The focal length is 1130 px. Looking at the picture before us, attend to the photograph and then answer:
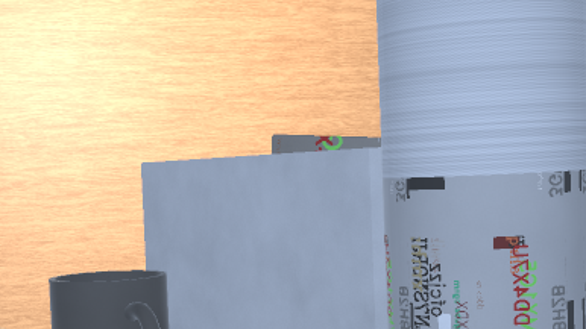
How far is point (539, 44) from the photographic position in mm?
461

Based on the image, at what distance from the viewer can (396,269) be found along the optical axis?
0.485m

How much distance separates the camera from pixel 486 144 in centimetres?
45.9

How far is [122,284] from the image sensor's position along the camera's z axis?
65.3cm

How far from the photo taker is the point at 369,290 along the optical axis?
1.997 ft

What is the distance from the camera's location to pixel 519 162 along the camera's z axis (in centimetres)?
45.9

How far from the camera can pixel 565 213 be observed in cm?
46.6

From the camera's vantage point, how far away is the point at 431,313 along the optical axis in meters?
0.469

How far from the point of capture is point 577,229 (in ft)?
1.544
